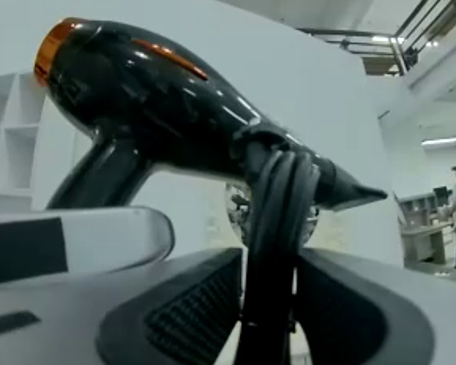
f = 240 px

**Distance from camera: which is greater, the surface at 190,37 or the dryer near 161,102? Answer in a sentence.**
Depth comparison of the surface at 190,37 and the dryer near 161,102: the farther is the surface at 190,37.

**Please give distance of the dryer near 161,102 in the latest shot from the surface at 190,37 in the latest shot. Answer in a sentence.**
The dryer near 161,102 in the latest shot and the surface at 190,37 in the latest shot sit about 1301 mm from each other.

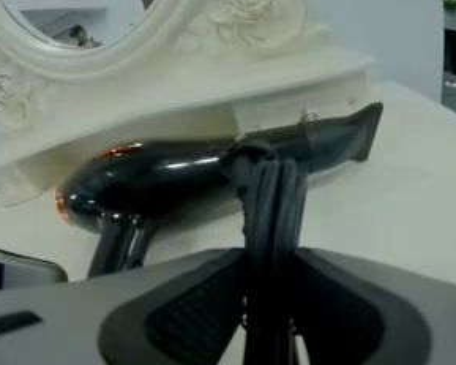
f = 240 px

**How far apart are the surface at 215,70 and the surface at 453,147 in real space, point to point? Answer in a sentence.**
The real-world distance between the surface at 215,70 and the surface at 453,147 is approximately 337 mm.

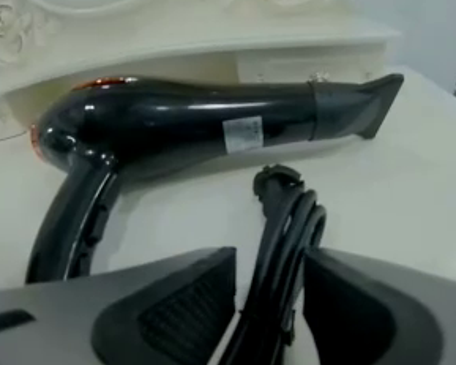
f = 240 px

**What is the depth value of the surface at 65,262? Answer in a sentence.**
The range from the camera to the surface at 65,262 is 145 mm.

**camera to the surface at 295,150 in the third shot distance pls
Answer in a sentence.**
The depth of the surface at 295,150 in the third shot is 202 mm.

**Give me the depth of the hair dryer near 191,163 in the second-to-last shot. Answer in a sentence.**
The estimated depth of the hair dryer near 191,163 in the second-to-last shot from the camera is 184 mm.

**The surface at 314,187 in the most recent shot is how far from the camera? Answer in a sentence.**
The surface at 314,187 in the most recent shot has a depth from the camera of 172 mm.

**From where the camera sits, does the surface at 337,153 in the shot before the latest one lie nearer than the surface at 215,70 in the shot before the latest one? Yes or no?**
yes

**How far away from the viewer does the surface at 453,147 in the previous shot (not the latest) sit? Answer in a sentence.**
The camera is separated from the surface at 453,147 in the previous shot (not the latest) by 187 mm.

